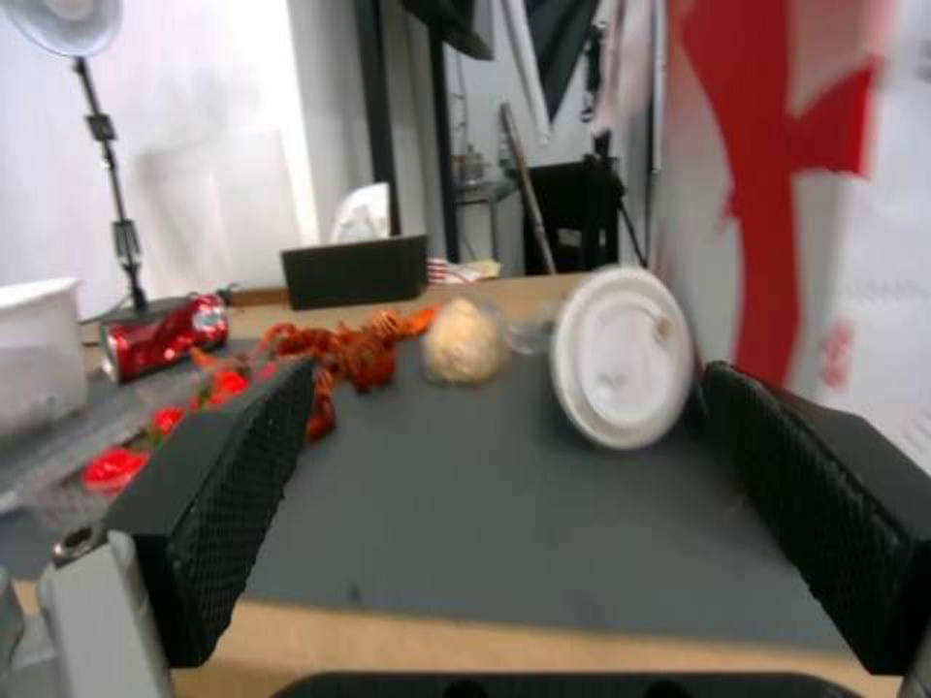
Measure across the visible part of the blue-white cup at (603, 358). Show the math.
True span: about 9.0 cm
Edges: (549, 361), (694, 354)
Span in pixels = sqrt((694 - 549)^2 + (361 - 354)^2) = 145 px
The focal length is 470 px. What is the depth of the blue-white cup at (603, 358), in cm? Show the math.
Depth = focal length * true span / span in pixels = 470 * 9.0 / 145 = 29.2 cm
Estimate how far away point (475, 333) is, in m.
0.440
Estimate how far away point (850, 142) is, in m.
0.168
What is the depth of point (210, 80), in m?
0.841
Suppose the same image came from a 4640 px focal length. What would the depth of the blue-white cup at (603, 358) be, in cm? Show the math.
Depth = focal length * true span / span in pixels = 4640 * 9.0 / 145 = 288.0 cm
